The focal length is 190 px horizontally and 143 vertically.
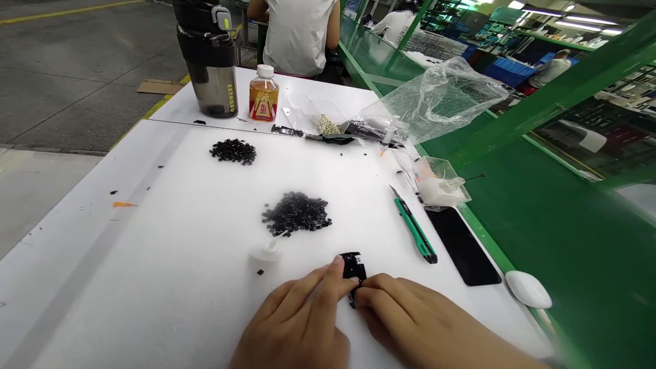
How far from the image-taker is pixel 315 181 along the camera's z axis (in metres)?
0.318

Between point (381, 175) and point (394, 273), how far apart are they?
20.7 cm

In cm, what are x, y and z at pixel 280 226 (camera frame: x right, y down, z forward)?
(-6.2, 7.2, 25.0)

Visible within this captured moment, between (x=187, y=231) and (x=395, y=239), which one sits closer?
(x=187, y=231)

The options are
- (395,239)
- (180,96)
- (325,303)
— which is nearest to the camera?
(325,303)

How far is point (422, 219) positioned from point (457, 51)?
2.278 metres

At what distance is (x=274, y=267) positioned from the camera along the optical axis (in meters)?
0.219

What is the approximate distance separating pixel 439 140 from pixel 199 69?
67.0 centimetres

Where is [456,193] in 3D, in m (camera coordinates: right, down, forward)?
(0.231, 0.020, 0.366)

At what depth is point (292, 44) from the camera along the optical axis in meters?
1.014

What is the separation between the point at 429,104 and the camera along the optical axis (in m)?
0.295

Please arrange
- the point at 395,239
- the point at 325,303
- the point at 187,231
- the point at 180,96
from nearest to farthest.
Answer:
the point at 325,303 < the point at 187,231 < the point at 395,239 < the point at 180,96

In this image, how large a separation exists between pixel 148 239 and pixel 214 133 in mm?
234

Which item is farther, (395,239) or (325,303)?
(395,239)

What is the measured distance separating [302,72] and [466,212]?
1360 mm

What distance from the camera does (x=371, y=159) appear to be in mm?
402

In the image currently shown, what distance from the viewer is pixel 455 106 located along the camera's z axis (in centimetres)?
38.8

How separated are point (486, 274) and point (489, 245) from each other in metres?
0.086

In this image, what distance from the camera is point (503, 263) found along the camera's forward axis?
35.2 cm

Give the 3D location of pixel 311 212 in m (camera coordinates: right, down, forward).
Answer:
(-0.024, 0.052, 0.273)

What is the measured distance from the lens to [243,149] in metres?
0.315

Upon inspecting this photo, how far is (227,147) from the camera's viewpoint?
1.012ft

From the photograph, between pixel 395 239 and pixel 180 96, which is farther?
pixel 180 96
